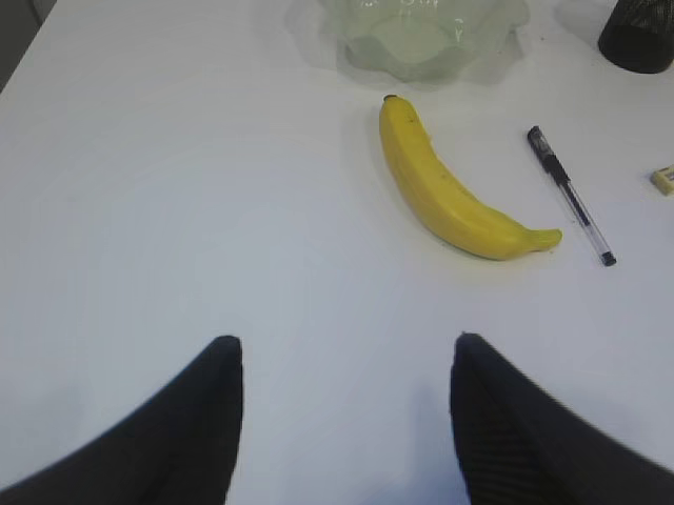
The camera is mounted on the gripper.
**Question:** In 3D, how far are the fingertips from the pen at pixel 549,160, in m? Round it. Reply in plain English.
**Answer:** From the end effector fingertips to the pen at pixel 549,160 it is 0.40 m.

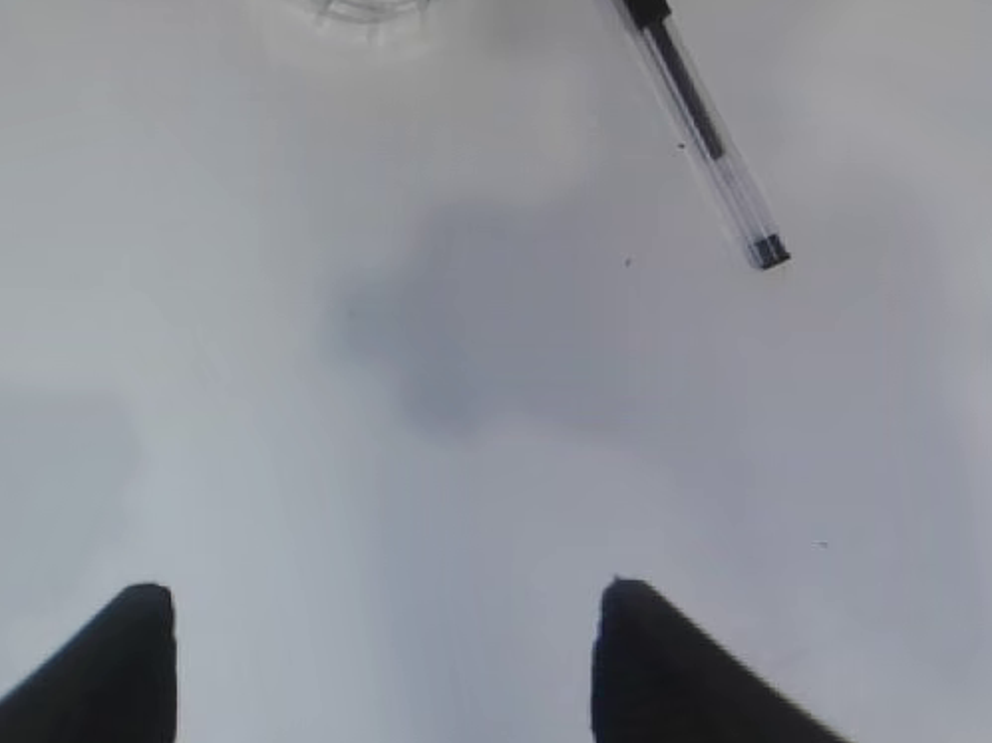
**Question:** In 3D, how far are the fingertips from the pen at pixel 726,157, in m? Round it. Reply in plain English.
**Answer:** From the end effector fingertips to the pen at pixel 726,157 it is 0.23 m.

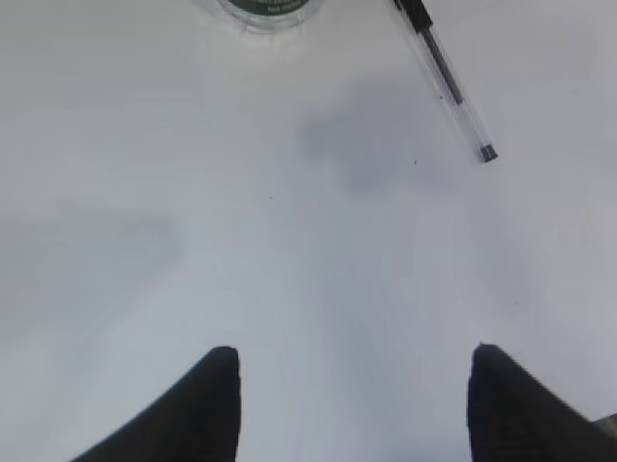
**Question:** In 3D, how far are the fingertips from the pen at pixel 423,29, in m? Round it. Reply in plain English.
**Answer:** From the end effector fingertips to the pen at pixel 423,29 it is 0.24 m.

